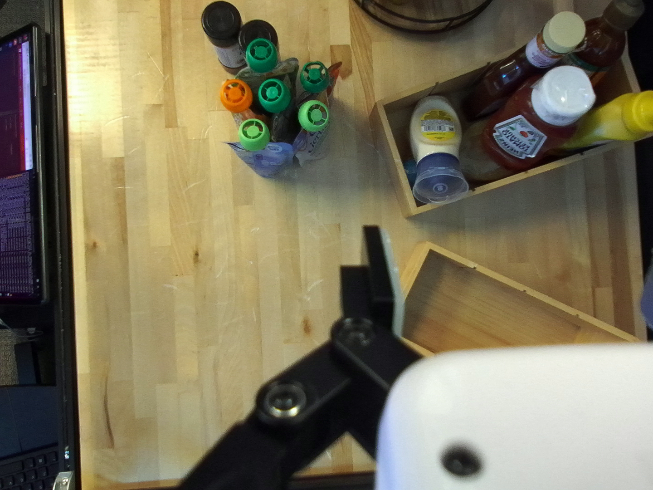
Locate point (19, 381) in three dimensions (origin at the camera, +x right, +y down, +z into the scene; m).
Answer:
(-0.938, 0.416, 1.471)

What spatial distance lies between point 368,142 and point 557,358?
583 mm

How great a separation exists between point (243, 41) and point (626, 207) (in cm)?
54.5

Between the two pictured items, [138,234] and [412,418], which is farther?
[138,234]

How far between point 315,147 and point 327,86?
0.314ft

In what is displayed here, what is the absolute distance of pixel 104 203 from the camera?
0.63 metres

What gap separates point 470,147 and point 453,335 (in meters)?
0.25

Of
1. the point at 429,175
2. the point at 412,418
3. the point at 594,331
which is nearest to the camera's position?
the point at 412,418

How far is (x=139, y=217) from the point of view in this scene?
24.86 inches

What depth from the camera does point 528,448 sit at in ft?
0.21

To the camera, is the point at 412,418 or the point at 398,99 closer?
the point at 412,418

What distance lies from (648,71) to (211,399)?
34.90 inches

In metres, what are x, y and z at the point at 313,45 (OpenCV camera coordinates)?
(-0.017, -0.270, 0.639)

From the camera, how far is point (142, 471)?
62.8cm

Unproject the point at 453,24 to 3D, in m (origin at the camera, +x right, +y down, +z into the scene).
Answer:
(0.169, -0.294, 0.629)

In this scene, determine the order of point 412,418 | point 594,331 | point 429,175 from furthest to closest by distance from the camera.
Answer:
1. point 594,331
2. point 429,175
3. point 412,418

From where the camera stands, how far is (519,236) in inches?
25.34

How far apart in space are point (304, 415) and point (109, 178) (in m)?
0.62

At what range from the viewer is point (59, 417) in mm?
627

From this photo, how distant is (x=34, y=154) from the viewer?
2.011 ft

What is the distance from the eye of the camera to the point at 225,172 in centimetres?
63.5

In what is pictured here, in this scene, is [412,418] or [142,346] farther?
[142,346]

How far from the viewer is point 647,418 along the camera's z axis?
6.8cm
